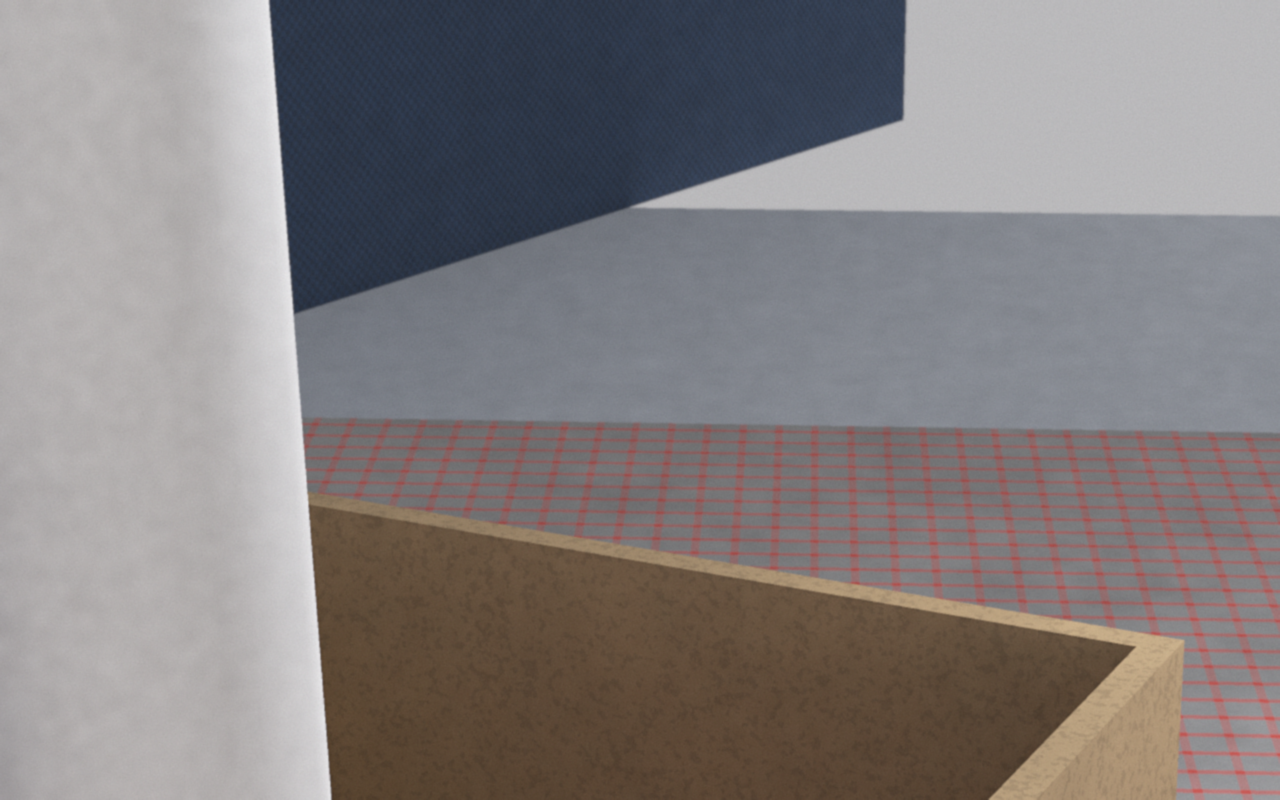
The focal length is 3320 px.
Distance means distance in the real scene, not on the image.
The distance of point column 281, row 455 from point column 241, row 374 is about 2.5 cm.
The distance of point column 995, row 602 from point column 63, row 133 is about 99.6 cm.
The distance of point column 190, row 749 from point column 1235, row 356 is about 412.6 cm.
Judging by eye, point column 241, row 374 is 70.9 cm from the camera.
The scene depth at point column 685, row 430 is 188.3 cm.
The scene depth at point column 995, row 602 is 162.2 cm.
